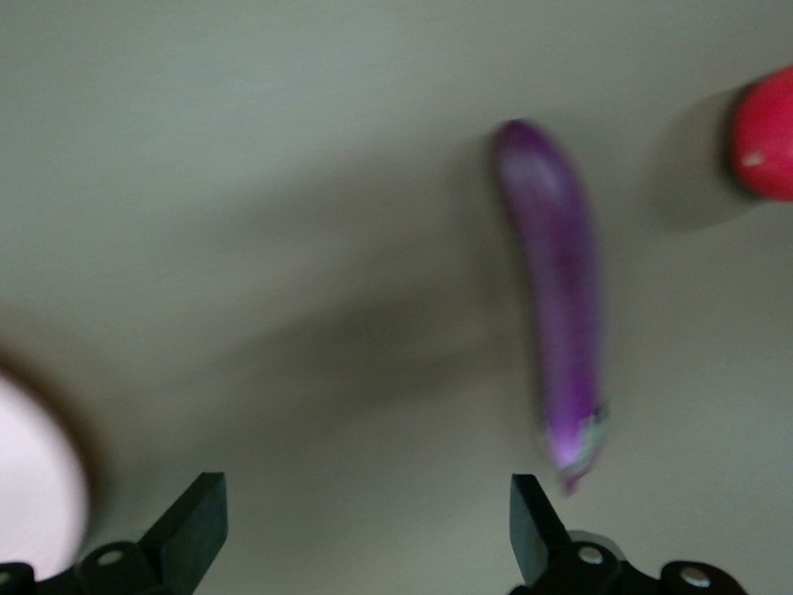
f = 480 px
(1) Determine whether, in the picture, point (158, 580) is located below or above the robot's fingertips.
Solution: Below
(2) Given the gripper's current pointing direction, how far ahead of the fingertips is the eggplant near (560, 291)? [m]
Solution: 0.108m
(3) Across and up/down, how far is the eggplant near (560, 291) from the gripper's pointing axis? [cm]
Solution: Right 9.9cm, then up 5.9cm
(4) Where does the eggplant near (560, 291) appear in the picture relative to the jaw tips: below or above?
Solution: Above
